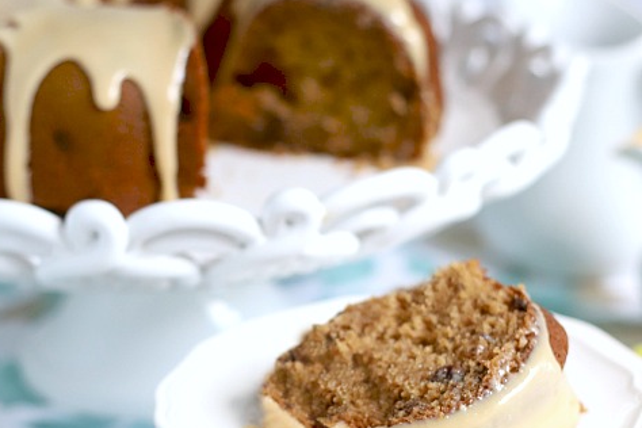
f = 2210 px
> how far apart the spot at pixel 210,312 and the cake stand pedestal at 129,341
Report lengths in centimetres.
4.0
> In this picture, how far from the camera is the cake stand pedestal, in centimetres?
102.3
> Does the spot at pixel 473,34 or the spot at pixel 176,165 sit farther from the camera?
spot at pixel 473,34
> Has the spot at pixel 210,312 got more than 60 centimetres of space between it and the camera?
yes
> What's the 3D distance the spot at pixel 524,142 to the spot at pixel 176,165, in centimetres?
15.5
